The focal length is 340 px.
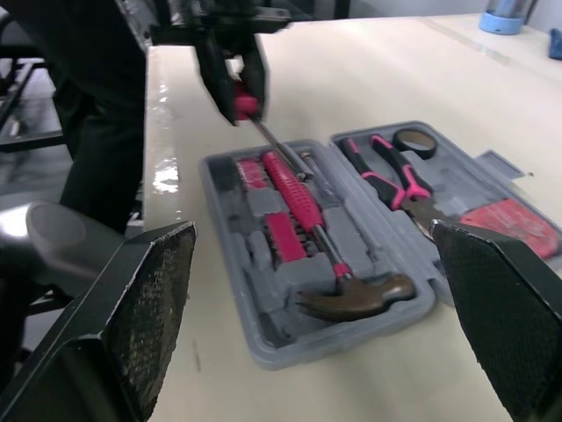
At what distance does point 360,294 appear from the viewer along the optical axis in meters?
0.22

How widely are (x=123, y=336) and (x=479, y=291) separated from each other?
0.246 feet

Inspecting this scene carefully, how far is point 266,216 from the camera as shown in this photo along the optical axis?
0.872ft

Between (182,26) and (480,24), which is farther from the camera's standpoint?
(480,24)

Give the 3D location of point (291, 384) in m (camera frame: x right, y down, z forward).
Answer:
(0.006, 0.103, 0.200)

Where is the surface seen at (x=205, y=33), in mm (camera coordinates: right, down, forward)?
(-52, -121, 241)

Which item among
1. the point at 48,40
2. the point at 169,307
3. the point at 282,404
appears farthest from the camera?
the point at 48,40

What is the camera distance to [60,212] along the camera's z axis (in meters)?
0.38

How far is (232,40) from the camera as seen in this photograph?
0.847 ft

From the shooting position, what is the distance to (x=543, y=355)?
0.06m

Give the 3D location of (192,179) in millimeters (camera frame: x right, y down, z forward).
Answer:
(-84, -27, 333)

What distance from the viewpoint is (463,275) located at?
86mm

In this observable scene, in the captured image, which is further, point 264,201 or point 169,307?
point 264,201

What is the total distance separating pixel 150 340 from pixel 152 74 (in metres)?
0.53

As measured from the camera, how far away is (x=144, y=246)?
0.07 metres

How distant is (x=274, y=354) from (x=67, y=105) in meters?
0.94

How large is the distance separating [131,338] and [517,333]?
0.07 metres

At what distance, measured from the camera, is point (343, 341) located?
0.20 m

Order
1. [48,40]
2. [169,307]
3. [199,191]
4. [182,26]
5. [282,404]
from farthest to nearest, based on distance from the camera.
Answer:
1. [48,40]
2. [199,191]
3. [182,26]
4. [282,404]
5. [169,307]

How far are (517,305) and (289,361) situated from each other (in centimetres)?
14.8

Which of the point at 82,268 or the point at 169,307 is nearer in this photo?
the point at 169,307

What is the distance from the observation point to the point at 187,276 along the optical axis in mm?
95

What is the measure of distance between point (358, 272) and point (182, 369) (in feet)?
0.41
